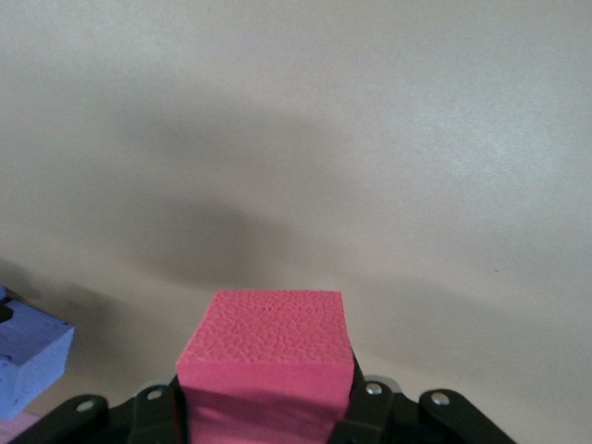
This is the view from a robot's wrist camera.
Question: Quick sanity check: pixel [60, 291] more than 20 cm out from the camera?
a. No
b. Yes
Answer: b

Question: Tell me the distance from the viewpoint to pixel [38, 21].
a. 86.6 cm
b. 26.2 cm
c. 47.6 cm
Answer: b

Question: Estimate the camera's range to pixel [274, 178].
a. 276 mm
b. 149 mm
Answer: a

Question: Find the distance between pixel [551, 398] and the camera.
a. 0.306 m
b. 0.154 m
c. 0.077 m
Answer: a

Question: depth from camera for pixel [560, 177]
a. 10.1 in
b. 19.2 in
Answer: a

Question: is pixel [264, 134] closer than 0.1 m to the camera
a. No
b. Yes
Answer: a

